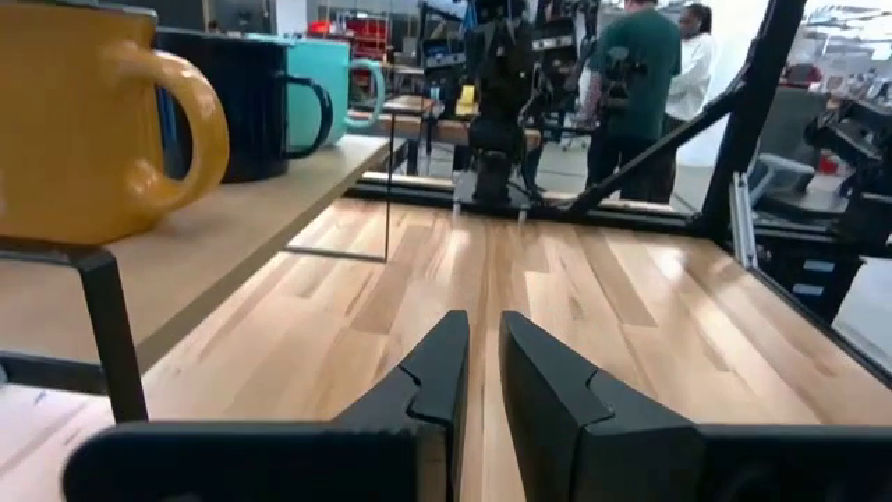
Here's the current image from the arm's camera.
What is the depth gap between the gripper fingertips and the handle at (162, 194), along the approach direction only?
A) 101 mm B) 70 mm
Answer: A
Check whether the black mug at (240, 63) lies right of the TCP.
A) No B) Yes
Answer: A
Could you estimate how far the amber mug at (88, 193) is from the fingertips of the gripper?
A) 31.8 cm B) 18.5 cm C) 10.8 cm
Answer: B
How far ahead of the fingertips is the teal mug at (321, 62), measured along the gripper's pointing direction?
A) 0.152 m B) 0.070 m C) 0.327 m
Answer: C
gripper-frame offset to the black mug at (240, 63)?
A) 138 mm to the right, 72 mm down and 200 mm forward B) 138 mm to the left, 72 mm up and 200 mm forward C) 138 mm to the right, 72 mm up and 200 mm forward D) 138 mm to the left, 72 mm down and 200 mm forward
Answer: B
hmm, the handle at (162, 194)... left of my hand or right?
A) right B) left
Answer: B
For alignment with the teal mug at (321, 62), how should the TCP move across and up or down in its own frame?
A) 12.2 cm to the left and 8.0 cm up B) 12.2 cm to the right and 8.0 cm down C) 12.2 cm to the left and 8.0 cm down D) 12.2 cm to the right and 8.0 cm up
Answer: A
